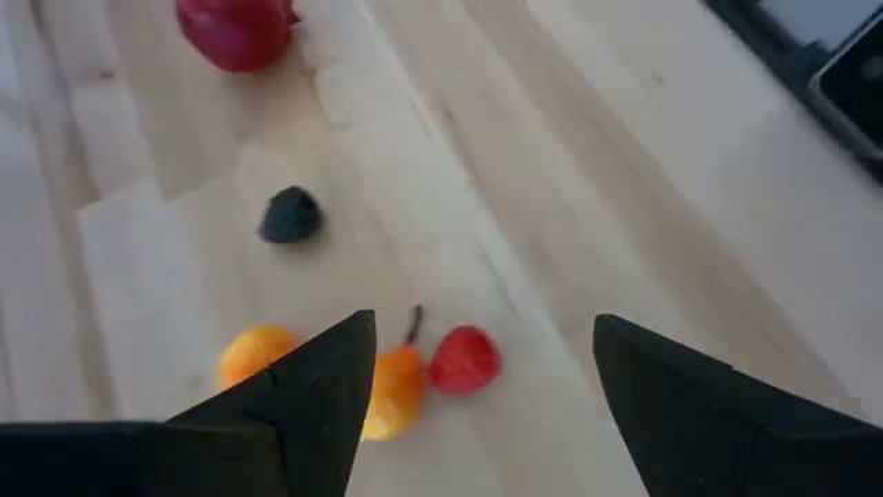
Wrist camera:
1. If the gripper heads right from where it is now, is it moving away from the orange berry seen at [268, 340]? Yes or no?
yes
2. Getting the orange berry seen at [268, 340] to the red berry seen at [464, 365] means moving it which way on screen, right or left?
right
